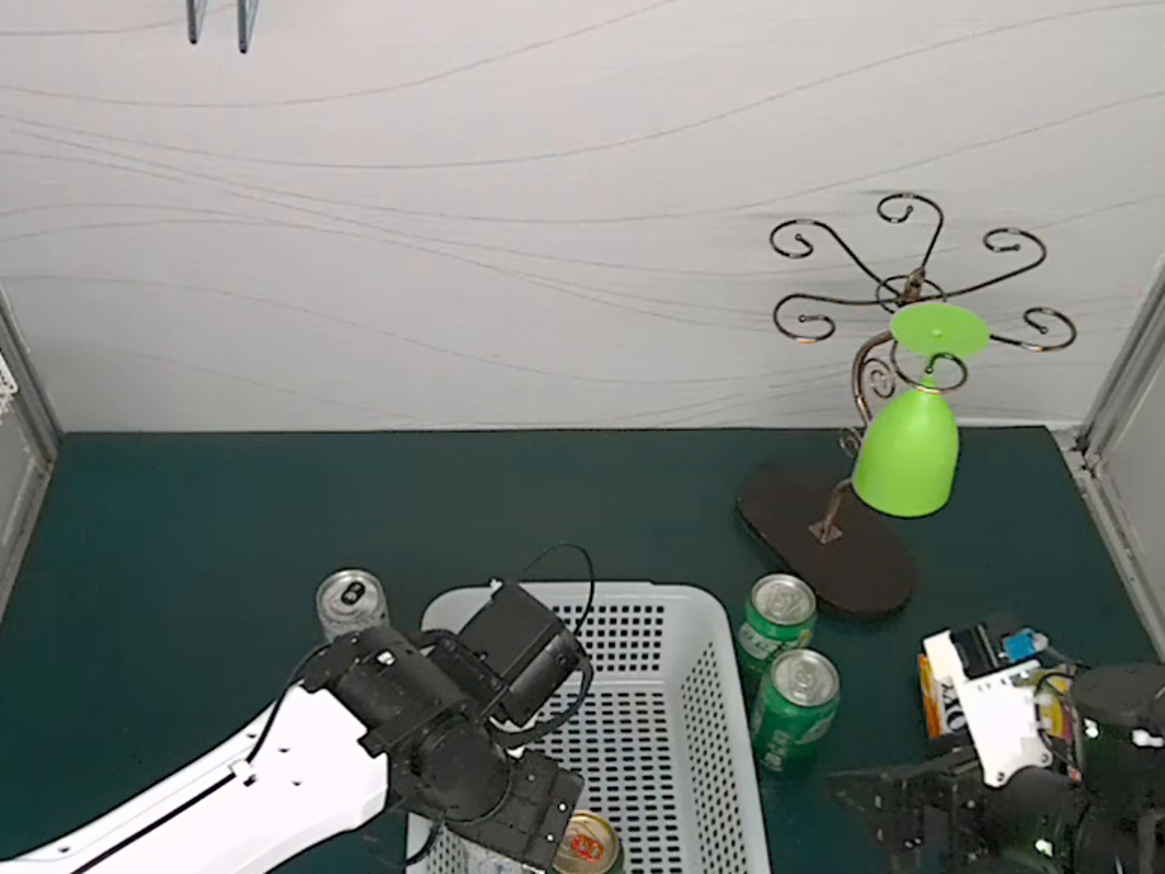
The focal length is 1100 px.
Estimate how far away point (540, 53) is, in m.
0.935
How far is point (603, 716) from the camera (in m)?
1.014
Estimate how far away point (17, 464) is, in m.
1.235
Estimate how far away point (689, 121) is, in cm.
99.4
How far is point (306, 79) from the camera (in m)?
0.935
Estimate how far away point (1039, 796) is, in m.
0.607
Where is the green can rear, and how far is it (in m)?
(781, 612), 0.962 m
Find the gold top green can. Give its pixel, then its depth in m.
(588, 862), 0.807 m
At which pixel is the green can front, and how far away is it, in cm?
(801, 689), 91.0 cm
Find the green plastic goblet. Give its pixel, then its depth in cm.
(906, 466), 94.0 cm
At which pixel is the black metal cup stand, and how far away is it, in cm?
(850, 546), 113.9 cm
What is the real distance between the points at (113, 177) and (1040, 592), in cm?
98.5
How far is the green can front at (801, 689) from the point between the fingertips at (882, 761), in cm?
18.3
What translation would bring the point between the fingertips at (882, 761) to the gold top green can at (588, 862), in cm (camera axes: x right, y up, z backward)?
-19.0, -9.0, -7.9
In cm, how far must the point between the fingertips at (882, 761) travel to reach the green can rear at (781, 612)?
24.8
